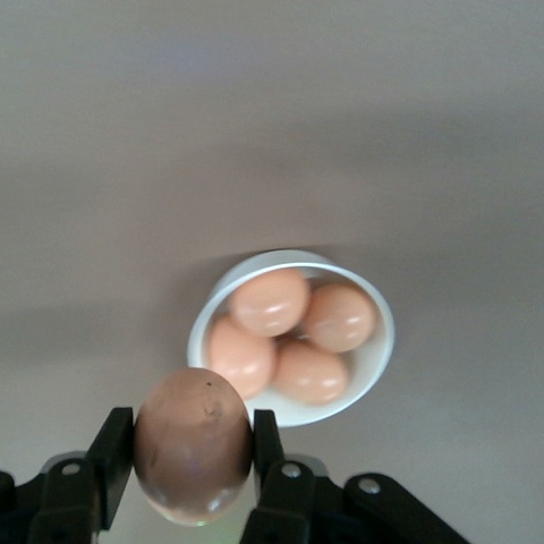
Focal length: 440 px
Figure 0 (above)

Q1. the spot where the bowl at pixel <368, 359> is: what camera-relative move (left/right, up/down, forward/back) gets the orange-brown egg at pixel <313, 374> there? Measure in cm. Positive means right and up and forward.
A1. 3.7, 0.7, 0.8

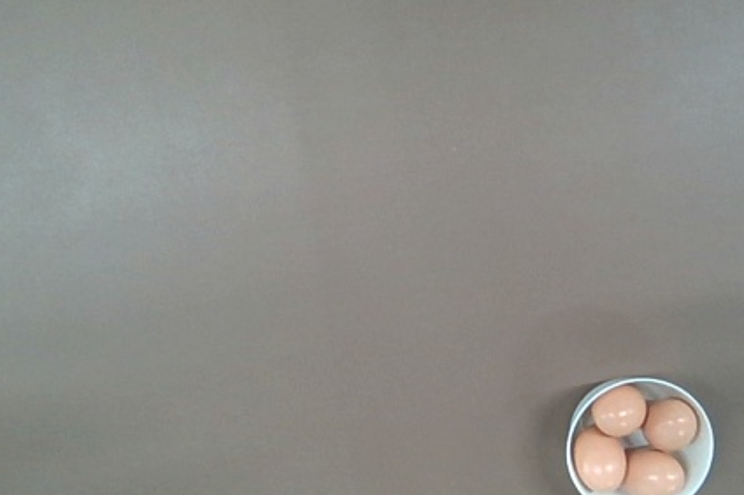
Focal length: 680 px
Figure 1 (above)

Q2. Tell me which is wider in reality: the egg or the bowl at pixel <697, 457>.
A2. bowl

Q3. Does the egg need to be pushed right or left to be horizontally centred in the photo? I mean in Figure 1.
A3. left

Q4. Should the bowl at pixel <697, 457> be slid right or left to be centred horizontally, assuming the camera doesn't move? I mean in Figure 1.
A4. left

